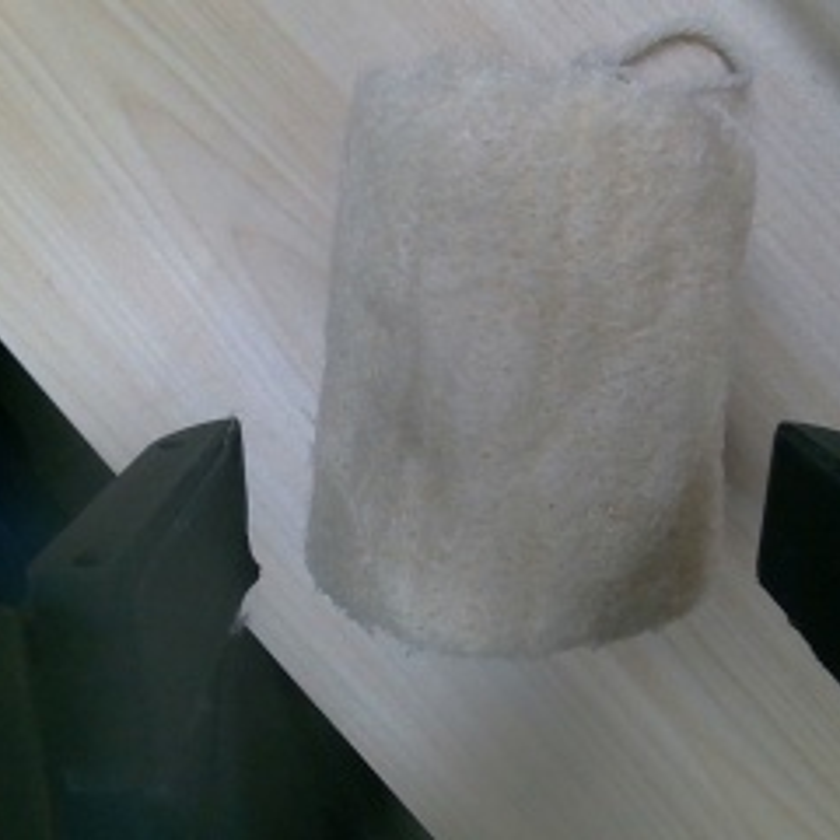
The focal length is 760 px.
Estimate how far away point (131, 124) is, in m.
0.171
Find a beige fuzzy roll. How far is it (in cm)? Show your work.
Pixel: (547, 183)
Endpoints: (500, 653), (558, 71)
Size in pixels = sqrt((558 - 500)**2 + (653 - 71)**2) = 585 px
Real size ~ 7.4 cm
Distance = focal length * real size / size in pixels = 760 * 7.4 / 585 = 9.6 cm
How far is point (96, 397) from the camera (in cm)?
18.9
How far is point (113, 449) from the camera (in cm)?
19.2
